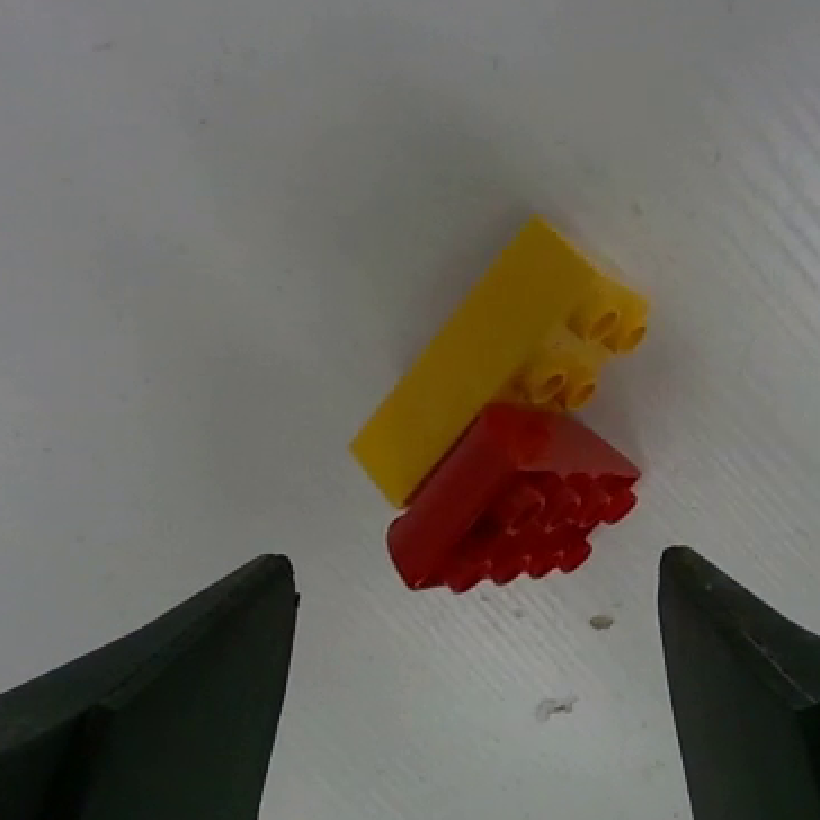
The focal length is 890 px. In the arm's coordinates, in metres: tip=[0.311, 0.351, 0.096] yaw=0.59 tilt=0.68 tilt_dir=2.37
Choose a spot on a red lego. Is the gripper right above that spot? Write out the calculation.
Red lego: pixel (510, 505)
Spot straight below the gripper: (492, 541)
Offset right in the image ≈ 0.004 m
Offset up in the image ≈ 0.007 m
Image right, in the arm's axes = (cos(yaw), sin(yaw)) = (cos(0.59), sin(0.59)) = (0.831, 0.556)
Image up, in the arm's axes = (-sin(yaw), cos(yaw)) = (-0.556, 0.831)
Move = offset right × image right + offset up × image up = 0.004 × (0.831, 0.556) + 0.007 × (-0.556, 0.831) = (-0.001, 0.008) m
Goal = tip + move = (0.311, 0.351) + (-0.001, 0.008) = (0.310, 0.359) m
Length of the move = √((-0.001)² + 0.008²) = 0.008 m
Lined up (within 0.02 m)? 0.008 < 0.02, so yes
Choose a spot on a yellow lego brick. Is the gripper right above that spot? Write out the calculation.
Yellow lego brick: pixel (530, 336)
Spot straight below the gripper: (492, 541)
Offset right in the image ≈ 0.005 m
Offset up in the image ≈ 0.036 m
Image right, in the arm's axes = (cos(yaw), sin(yaw)) = (cos(0.59), sin(0.59)) = (0.831, 0.556)
Image up, in the arm's axes = (-sin(yaw), cos(yaw)) = (-0.556, 0.831)
Move = offset right × image right + offset up × image up = 0.005 × (0.831, 0.556) + 0.036 × (-0.556, 0.831) = (-0.016, 0.033) m
Goal = tip + move = (0.311, 0.351) + (-0.016, 0.033) = (0.295, 0.384) m
Length of the move = √((-0.016)² + 0.033²) = 0.037 m
Lined up (within 0.02 m)? 0.037 ≥ 0.02, so no
